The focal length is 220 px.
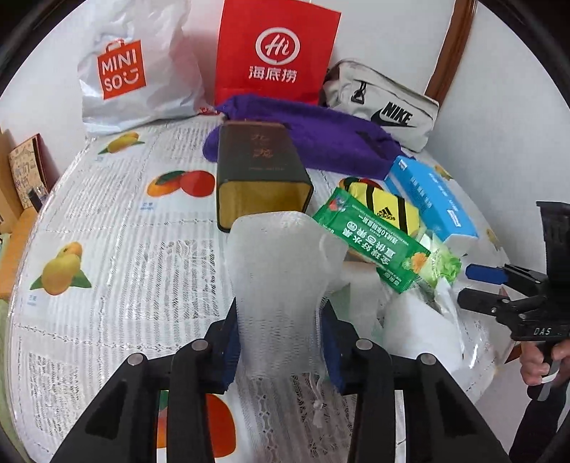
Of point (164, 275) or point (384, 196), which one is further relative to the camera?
point (384, 196)

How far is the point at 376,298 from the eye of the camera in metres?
0.144

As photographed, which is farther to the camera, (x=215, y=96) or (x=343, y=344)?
(x=215, y=96)

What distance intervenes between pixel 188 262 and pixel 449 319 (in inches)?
9.58

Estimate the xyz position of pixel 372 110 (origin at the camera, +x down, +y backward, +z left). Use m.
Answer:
(-0.293, -0.439, -0.208)

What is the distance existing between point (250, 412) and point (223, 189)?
0.165 meters

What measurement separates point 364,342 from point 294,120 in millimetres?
433

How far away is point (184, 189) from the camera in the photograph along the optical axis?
0.230m

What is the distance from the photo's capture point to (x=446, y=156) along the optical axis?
0.606 meters

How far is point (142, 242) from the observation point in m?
0.176

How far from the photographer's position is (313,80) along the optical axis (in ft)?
1.269

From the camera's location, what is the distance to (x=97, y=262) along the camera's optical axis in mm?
149

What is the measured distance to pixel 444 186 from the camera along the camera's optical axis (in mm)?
267

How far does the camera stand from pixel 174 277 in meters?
0.163

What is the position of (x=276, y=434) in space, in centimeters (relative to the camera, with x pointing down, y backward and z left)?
(13.6, -10.0, 0.5)

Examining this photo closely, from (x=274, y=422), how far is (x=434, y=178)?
1.167 feet

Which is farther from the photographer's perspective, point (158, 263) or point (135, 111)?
point (135, 111)
